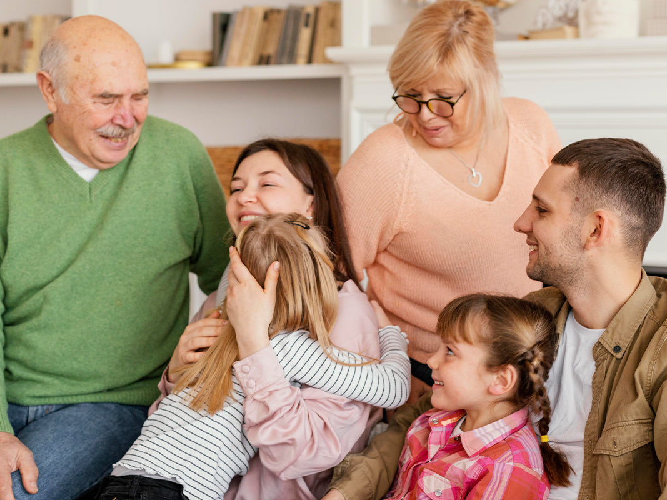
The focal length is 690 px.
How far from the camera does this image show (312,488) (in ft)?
5.05

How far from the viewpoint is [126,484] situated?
1.39 m

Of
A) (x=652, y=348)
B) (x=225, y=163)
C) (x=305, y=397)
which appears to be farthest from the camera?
(x=225, y=163)

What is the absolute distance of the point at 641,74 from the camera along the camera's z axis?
7.82ft

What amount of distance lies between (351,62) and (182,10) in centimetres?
120

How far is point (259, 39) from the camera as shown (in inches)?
124

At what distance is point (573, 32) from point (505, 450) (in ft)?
5.84

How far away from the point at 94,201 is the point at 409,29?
3.20ft

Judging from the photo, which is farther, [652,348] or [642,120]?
[642,120]

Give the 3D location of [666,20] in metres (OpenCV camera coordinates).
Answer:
(1.14, -0.79, 2.37)

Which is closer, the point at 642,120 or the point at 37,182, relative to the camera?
the point at 37,182

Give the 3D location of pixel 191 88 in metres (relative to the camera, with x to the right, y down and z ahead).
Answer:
(-0.73, -0.83, 3.54)

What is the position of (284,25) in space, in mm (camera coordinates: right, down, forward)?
(-218, -1001, 3073)

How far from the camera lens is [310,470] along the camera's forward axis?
141 cm

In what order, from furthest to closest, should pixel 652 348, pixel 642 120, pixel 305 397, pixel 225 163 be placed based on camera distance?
pixel 225 163
pixel 642 120
pixel 305 397
pixel 652 348

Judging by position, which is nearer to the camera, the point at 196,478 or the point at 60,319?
the point at 196,478

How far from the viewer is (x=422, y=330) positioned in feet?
6.16

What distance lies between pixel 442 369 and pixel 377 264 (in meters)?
0.63

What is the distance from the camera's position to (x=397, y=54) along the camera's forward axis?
178 cm

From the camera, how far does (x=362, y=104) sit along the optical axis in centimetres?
274

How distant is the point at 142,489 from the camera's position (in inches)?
54.2

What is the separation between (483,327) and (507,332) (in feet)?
0.16

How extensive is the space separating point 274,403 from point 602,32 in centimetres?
184
